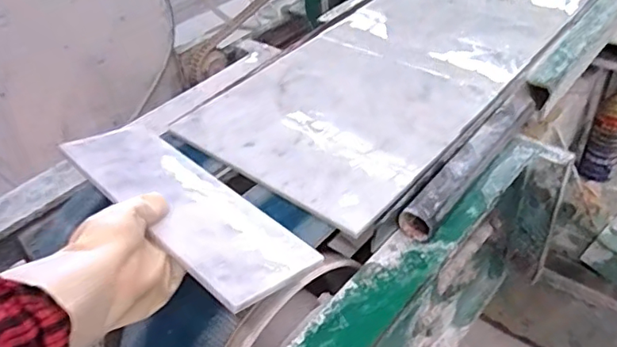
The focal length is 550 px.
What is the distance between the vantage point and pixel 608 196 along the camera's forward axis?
1.055 meters

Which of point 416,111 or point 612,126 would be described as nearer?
point 416,111

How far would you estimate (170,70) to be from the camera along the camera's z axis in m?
1.737

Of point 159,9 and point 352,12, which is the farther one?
point 159,9

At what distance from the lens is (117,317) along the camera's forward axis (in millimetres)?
416

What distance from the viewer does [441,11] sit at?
3.010 ft

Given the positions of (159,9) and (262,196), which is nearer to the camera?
(262,196)

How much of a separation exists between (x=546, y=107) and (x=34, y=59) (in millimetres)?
1329

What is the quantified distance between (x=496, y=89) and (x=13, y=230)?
0.632m

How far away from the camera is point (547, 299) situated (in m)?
1.112

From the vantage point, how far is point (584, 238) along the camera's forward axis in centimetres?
101.0

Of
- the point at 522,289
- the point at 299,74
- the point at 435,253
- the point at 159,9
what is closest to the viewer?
the point at 435,253

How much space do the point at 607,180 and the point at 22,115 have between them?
1.576 metres

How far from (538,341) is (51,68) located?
143.8 centimetres

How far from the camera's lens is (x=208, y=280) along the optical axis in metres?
0.448

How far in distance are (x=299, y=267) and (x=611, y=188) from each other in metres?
0.838

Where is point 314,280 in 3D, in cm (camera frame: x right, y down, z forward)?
(0.6, 10.6, 54.7)

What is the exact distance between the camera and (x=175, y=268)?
488mm

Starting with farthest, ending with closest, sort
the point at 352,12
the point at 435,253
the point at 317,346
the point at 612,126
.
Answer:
the point at 612,126 > the point at 352,12 > the point at 435,253 > the point at 317,346

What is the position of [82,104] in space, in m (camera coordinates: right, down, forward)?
(-0.693, -0.213, 1.690)

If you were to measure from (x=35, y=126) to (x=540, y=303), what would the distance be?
1.509 meters

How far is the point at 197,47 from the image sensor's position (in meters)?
1.718

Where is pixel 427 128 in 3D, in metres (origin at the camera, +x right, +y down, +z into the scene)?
(0.144, -0.054, 0.666)
